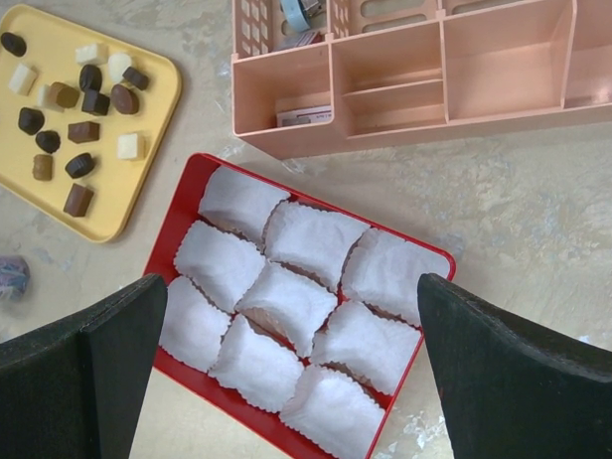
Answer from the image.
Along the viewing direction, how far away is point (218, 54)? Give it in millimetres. 461 millimetres
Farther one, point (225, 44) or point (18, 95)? point (18, 95)
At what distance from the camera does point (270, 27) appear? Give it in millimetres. 418 millimetres
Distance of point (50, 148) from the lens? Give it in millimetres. 514 millimetres
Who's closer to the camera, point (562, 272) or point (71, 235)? point (562, 272)
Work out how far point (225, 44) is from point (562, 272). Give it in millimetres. 388 millimetres
